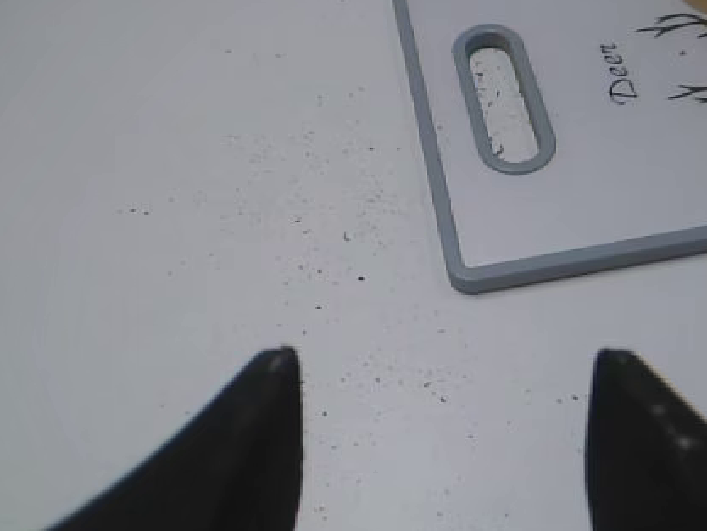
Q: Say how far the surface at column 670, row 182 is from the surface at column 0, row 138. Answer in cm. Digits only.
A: 34.9
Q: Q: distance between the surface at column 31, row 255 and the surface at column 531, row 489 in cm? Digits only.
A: 25.8
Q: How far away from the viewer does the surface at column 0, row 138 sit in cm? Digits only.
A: 46.5
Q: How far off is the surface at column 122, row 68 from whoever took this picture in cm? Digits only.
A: 48.0
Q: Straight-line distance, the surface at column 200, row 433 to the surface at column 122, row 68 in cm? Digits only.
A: 42.2
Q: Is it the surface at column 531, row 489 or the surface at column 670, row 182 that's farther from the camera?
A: surface at column 670, row 182
